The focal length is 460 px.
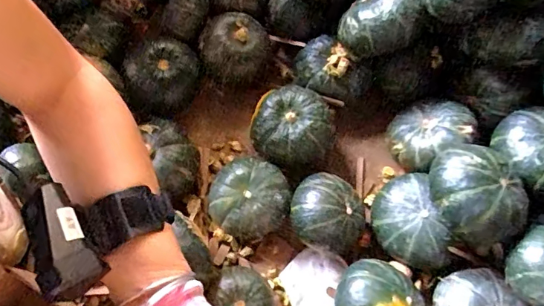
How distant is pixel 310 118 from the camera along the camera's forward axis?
50.3 centimetres

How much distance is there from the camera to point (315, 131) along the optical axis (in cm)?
50.1

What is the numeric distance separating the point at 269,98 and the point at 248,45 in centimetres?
8.2

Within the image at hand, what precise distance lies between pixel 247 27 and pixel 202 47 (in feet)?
0.197

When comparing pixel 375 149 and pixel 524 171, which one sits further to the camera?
pixel 375 149

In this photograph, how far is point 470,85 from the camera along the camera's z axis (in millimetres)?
514

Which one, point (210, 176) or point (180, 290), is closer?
point (180, 290)

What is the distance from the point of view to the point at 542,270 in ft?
1.351

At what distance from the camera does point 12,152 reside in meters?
0.449

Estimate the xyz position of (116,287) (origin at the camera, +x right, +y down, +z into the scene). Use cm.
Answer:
(-10.3, 8.9, 29.8)

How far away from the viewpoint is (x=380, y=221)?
494 millimetres

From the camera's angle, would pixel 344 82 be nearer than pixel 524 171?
No

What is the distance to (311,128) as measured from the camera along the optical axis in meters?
0.501

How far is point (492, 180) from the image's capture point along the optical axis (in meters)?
0.426

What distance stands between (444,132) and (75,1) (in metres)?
0.460

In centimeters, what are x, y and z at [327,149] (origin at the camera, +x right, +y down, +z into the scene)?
(5.8, -0.4, 50.3)

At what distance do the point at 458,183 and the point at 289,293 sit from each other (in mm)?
200

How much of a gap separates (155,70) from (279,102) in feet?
0.476

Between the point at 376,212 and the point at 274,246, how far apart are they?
11.4cm

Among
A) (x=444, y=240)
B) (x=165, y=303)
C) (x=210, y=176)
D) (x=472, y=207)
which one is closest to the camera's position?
(x=165, y=303)

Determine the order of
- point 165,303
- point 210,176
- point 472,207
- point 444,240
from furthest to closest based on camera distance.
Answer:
point 210,176, point 444,240, point 472,207, point 165,303

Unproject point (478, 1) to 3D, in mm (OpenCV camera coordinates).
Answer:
(185, -138, 439)

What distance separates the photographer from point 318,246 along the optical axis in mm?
481
